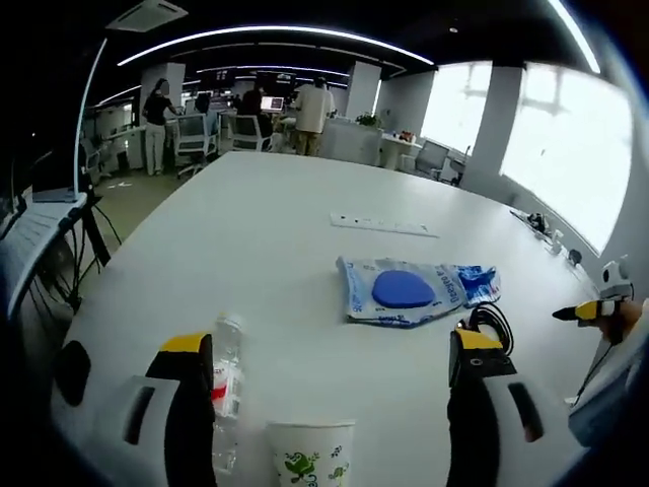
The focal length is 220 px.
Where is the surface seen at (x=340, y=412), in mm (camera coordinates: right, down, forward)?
(9, 177, 169)

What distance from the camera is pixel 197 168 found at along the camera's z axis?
2.456m

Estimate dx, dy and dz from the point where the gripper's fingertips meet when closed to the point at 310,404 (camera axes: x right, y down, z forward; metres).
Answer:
(-0.019, 0.118, 0.049)

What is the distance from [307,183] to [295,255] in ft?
1.173

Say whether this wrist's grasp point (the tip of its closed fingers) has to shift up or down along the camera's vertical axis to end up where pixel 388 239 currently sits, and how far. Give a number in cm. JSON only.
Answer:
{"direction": "up", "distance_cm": 5.3}

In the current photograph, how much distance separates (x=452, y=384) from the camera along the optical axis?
64 millimetres

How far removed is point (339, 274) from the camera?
0.346 m

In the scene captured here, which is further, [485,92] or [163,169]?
[163,169]

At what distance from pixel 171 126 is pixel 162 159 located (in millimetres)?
577

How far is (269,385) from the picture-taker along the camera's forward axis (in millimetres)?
183

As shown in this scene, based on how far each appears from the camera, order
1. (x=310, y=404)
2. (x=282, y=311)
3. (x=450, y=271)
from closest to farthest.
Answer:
(x=310, y=404), (x=282, y=311), (x=450, y=271)

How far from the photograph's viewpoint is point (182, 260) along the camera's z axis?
29.8 cm

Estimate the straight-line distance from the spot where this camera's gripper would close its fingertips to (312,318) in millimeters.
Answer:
154

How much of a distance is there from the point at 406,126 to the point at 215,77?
4.191 metres

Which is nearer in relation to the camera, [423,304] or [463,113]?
[423,304]

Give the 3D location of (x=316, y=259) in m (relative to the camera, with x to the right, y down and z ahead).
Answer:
(-0.025, 0.031, 0.368)

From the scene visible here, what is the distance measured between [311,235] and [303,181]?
1.005 feet

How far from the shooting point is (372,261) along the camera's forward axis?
0.363 meters

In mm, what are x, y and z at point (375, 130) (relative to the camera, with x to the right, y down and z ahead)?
(341, -854, 1473)

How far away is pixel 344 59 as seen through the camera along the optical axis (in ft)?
13.708

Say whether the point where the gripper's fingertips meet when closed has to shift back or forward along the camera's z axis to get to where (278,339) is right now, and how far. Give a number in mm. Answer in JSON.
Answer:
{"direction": "forward", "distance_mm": 108}

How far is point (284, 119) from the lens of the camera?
2.786m

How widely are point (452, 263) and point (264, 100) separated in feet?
11.167

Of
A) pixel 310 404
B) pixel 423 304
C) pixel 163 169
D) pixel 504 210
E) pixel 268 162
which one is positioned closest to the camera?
pixel 310 404

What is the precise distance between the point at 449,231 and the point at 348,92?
18.124 feet

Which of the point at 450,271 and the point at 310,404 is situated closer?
the point at 310,404

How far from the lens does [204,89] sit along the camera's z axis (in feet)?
7.363
